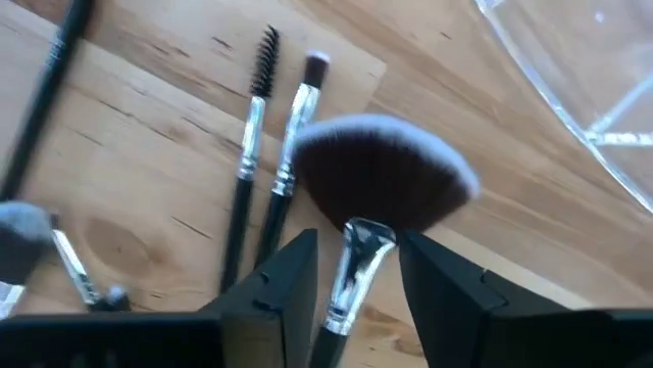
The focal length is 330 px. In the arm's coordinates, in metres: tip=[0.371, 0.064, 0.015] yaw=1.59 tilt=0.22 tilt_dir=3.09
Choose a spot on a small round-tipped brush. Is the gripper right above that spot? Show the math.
Small round-tipped brush: at (297, 118)
Where the gripper would land: (359, 227)
Error right in the picture ≈ -0.024 m
Error up in the picture ≈ 0.041 m
Picture right, in the arm's axes = (cos(yaw), sin(yaw)) = (cos(1.59), sin(1.59)) = (-0.019, 1.000)
Picture up, in the arm's axes = (-sin(yaw), cos(yaw)) = (-1.000, -0.019)
Move = error right × picture right + error up × picture up = -0.024 × (-0.019, 1.000) + 0.041 × (-1.000, -0.019) = (-0.041, -0.025) m
Target = tip + move = (0.371, 0.064) + (-0.041, -0.025) = (0.330, 0.039) m
Distance to move = √((-0.041)² + (-0.025)²) = 0.048 m
Lined up (within 0.02 m)? 0.048 ≥ 0.02, so no
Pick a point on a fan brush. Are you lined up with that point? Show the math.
Fan brush: at (380, 184)
Where the gripper would land: (359, 227)
Error right in the picture ≈ 0.007 m
Error up in the picture ≈ 0.017 m
Picture right, in the arm's axes = (cos(yaw), sin(yaw)) = (cos(1.59), sin(1.59)) = (-0.019, 1.000)
Picture up, in the arm's axes = (-sin(yaw), cos(yaw)) = (-1.000, -0.019)
Move = error right × picture right + error up × picture up = 0.007 × (-0.019, 1.000) + 0.017 × (-1.000, -0.019) = (-0.017, 0.007) m
Target = tip + move = (0.371, 0.064) + (-0.017, 0.007) = (0.354, 0.071) m
Distance to move = √((-0.017)² + 0.007²) = 0.018 m
Lined up (within 0.02 m)? 0.018 < 0.02, so yes
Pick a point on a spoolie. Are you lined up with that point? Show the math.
Spoolie: at (247, 165)
Where the gripper would land: (359, 227)
Error right in the picture ≈ -0.044 m
Error up in the picture ≈ 0.024 m
Picture right, in the arm's axes = (cos(yaw), sin(yaw)) = (cos(1.59), sin(1.59)) = (-0.019, 1.000)
Picture up, in the arm's axes = (-sin(yaw), cos(yaw)) = (-1.000, -0.019)
Move = error right × picture right + error up × picture up = -0.044 × (-0.019, 1.000) + 0.024 × (-1.000, -0.019) = (-0.023, -0.044) m
Target = tip + move = (0.371, 0.064) + (-0.023, -0.044) = (0.348, 0.020) m
Distance to move = √((-0.023)² + (-0.044)²) = 0.050 m
Lined up (within 0.02 m)? 0.050 ≥ 0.02, so no
